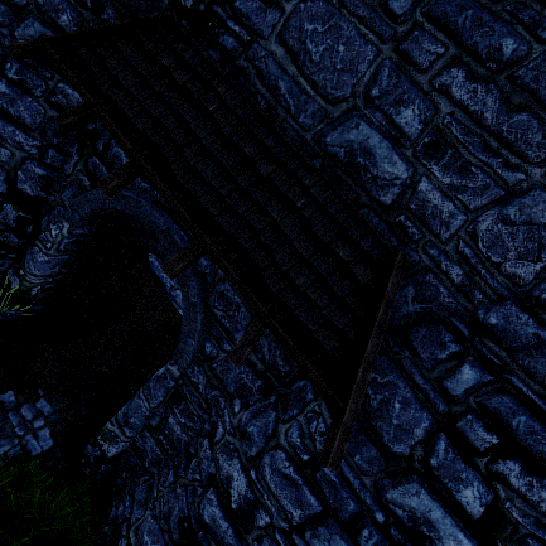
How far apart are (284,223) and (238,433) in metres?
2.89

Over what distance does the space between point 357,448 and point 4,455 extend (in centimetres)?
558

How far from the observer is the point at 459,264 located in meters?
4.27

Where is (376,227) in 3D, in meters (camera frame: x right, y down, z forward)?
(1.15, -0.52, 4.56)

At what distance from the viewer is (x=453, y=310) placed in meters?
4.37

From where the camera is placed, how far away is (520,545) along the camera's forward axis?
414cm

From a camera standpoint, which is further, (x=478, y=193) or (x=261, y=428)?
(x=261, y=428)

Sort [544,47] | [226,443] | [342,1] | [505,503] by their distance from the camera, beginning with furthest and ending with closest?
[226,443] > [342,1] > [505,503] > [544,47]

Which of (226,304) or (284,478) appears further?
(226,304)

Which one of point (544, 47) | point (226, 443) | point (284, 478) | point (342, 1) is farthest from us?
point (226, 443)

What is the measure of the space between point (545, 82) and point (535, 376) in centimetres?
271

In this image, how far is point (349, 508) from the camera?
14.6ft

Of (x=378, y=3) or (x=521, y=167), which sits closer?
(x=521, y=167)

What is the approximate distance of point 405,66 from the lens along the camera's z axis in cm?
417

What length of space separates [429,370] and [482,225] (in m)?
1.58

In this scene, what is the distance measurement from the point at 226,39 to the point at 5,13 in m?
3.37

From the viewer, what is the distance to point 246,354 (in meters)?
4.14

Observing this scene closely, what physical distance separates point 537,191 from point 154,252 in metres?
5.89

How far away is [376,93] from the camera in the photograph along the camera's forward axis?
433cm

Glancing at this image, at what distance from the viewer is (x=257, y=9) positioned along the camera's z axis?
4734mm

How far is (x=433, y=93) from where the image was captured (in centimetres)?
411

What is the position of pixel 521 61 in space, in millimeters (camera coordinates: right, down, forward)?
(2314, -1991, 3760)

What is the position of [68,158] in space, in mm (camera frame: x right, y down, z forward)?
(-3412, -1919, 6484)
